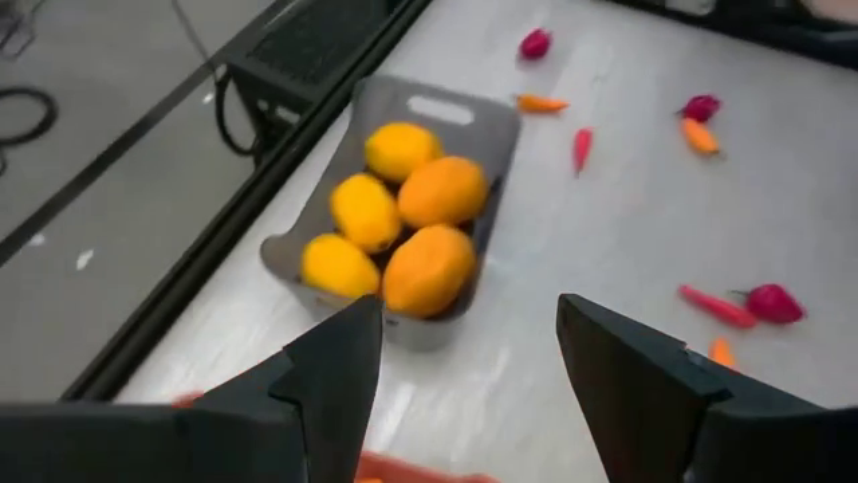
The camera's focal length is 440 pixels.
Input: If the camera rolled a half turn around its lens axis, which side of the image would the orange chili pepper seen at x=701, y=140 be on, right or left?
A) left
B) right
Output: A) left
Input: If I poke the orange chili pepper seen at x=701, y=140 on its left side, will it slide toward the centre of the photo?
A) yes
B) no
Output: B) no
